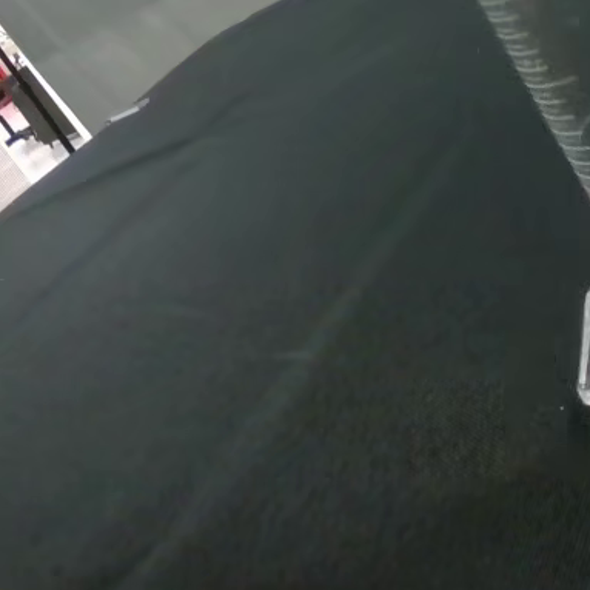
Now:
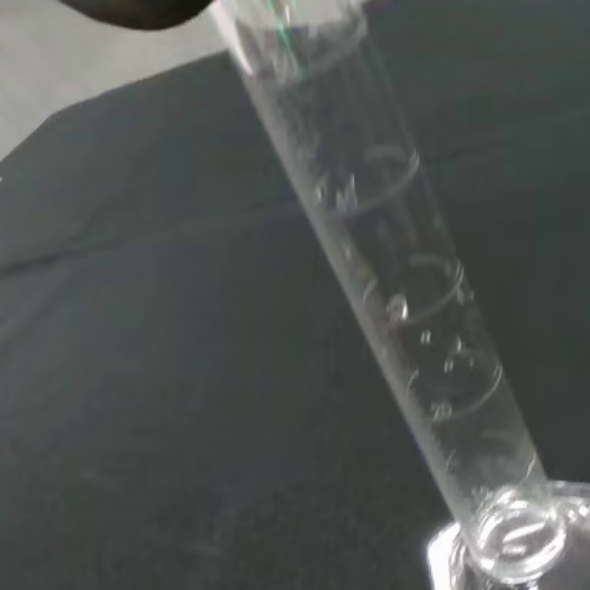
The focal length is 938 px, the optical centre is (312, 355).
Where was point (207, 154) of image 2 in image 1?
[351, 31]
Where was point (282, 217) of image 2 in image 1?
[425, 59]
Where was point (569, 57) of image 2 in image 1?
out of view
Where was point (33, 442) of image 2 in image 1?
[131, 293]
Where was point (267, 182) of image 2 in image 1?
[412, 35]
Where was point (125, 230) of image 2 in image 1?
[258, 108]
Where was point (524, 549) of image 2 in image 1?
out of view
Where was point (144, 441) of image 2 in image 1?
[243, 273]
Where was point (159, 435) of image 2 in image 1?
[260, 265]
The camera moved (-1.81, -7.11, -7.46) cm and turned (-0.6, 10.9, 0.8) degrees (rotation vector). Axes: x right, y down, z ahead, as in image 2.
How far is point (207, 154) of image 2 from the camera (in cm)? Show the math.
In image 1: (351, 31)
Lens distortion: small
With the camera's turn undone = (351, 31) rotated by (0.6, -10.9, -0.8) degrees = (167, 17)
Shift in y = 17 - 154 = -137 px
Pixels from centre = 17 - 355 = -338 px
Depth = (focal length · move down - pixels from centre · move ahead) / shift = (938 · (-7.11) - (-338) · (-7.46)) / (-137) = (-6669.18 - 2521.48) / (-137) = -9190.66 / (-137) = 67.1 cm
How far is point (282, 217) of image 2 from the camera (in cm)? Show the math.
In image 1: (425, 59)
Lens distortion: small
With the camera's turn undone = (425, 59) rotated by (0.6, -10.9, -0.8) degrees = (242, 49)
Shift in y = 49 - 217 = -168 px
Pixels from centre = 49 - 355 = -306 px
Depth = (focal length · move down - pixels from centre · move ahead) / shift = (938 · (-7.11) - (-306) · (-7.46)) / (-168) = (-6669.18 - 2282.76) / (-168) = -8951.94 / (-168) = 53.3 cm
